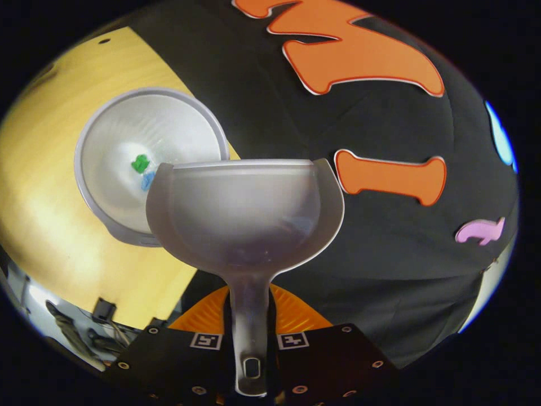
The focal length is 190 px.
I want the one farther from the camera, the pan at (246, 214) or point (209, 298). -> The pan at (246, 214) is farther.
Determine whether point (216, 185) is positioned at a distance of less than 8.2 in from the camera. -> yep
What distance is there between the pan at (246, 214) and point (216, 185)? -> Estimated: 1.7 in.
Give me the depth of point (230, 192). -> 6.5 in.
Of the two, point (314, 96) and point (293, 140), which is closest to the camera? -> Point (314, 96) is closer.
Which one is closer up, point (230, 294) or point (145, 290)? -> Point (230, 294) is the nearer one.
Taking depth into account, what's the distance between point (293, 140) and point (314, 96)? -> Straight line: 5.9 in.
